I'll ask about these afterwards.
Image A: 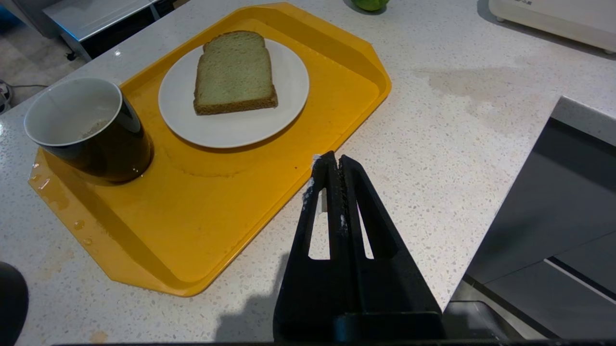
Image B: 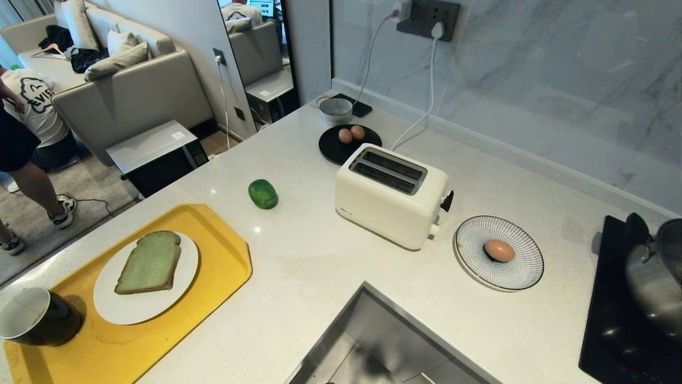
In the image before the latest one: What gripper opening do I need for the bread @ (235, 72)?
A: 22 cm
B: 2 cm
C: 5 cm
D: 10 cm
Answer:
D
